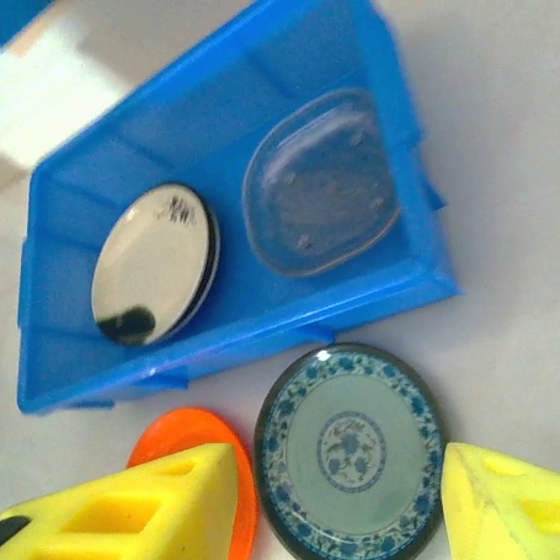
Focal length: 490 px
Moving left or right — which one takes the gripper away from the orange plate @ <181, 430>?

Right

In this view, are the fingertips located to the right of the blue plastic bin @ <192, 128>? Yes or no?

Yes

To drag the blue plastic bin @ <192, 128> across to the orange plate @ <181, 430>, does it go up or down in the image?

Down

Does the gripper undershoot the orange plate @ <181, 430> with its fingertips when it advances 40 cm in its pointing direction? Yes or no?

No

